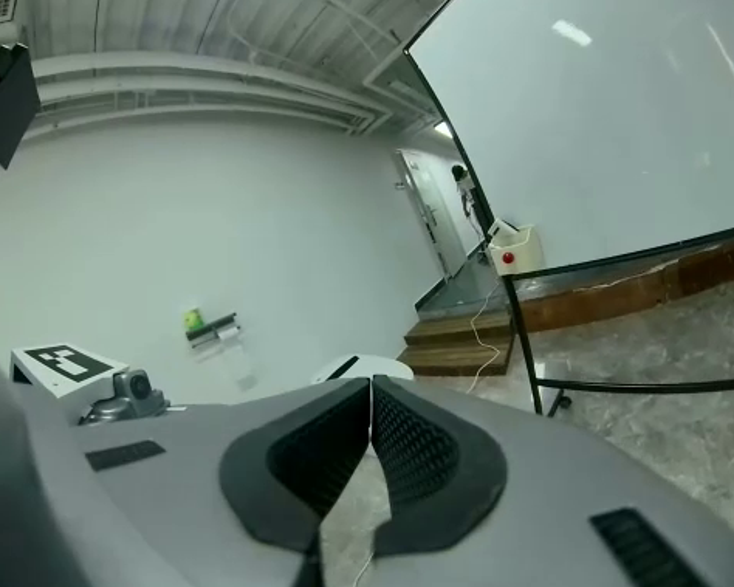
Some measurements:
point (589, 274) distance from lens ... 1.41 meters.
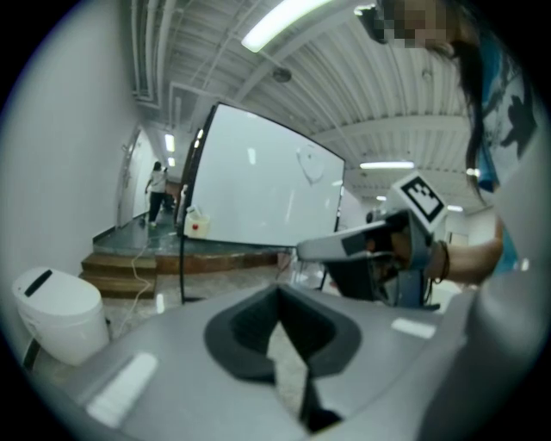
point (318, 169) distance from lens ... 1.02 meters.
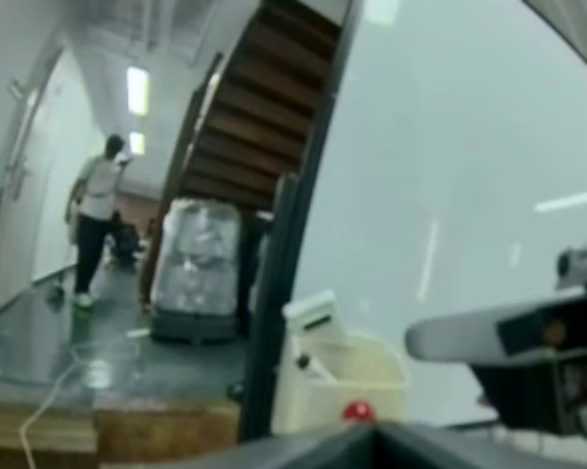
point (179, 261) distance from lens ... 2.29 meters.
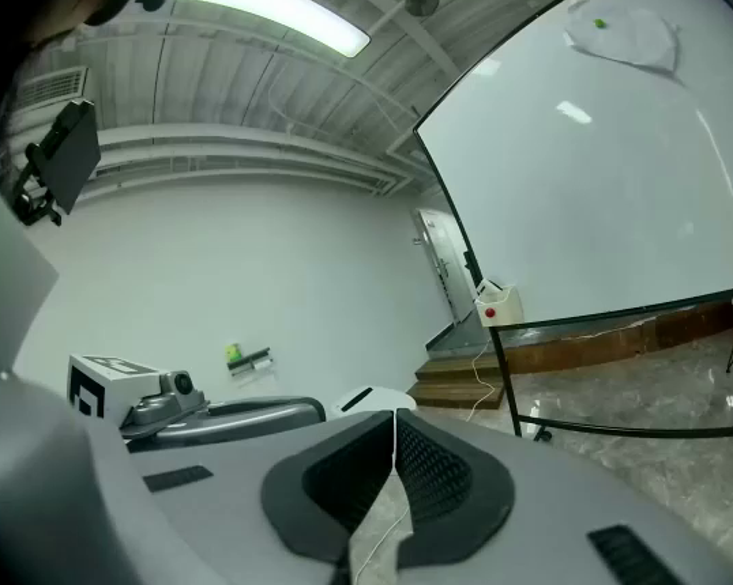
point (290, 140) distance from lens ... 1.46 meters.
